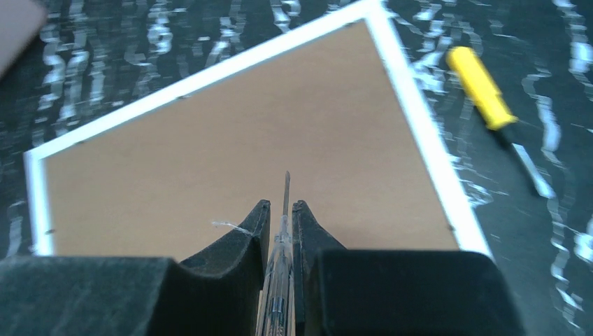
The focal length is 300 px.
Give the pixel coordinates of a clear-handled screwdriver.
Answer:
[280,280]

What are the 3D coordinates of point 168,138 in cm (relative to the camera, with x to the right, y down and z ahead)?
(-14.0, -3.6, 33.0)

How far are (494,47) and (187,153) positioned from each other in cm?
31.9

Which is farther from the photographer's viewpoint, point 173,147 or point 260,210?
point 173,147

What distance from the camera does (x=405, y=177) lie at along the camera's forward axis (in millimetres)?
267

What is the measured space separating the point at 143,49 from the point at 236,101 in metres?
0.167

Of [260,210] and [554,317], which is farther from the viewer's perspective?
[554,317]

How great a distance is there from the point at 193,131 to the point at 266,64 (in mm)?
105

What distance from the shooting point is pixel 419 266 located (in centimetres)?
3.3

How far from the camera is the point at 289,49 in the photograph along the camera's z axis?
0.314 metres

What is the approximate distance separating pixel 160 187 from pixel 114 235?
0.244ft

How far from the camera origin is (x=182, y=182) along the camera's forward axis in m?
0.317

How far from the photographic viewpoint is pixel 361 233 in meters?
0.268

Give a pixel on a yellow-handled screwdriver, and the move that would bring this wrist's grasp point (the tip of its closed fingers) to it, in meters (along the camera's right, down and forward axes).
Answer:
(481,87), offset (0.169, -0.091, 0.114)

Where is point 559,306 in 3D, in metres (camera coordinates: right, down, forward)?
(0.209, 0.107, 0.239)

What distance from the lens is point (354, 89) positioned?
29.1cm

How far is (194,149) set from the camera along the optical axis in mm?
320

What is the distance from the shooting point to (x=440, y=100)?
28.4 cm

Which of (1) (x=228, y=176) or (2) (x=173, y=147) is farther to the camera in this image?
(2) (x=173, y=147)
